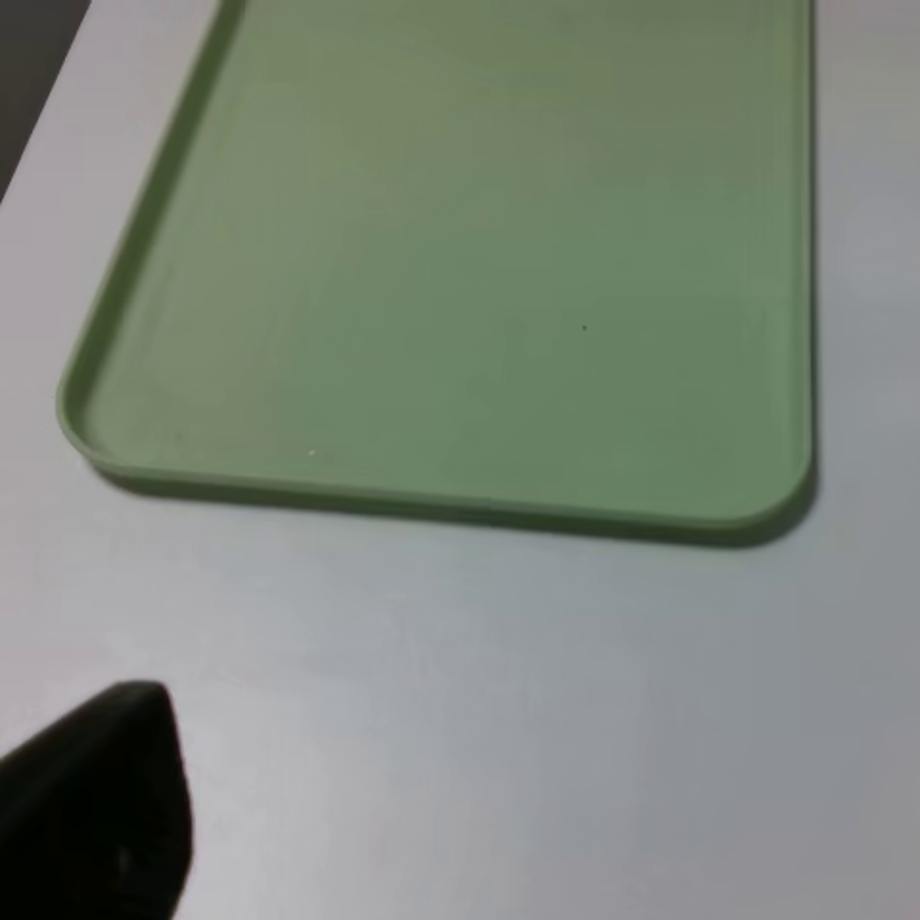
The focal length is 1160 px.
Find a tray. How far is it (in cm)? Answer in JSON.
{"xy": [462, 257], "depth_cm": 44.7}
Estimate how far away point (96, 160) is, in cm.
46.9
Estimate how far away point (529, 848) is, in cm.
33.0
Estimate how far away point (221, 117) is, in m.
0.484
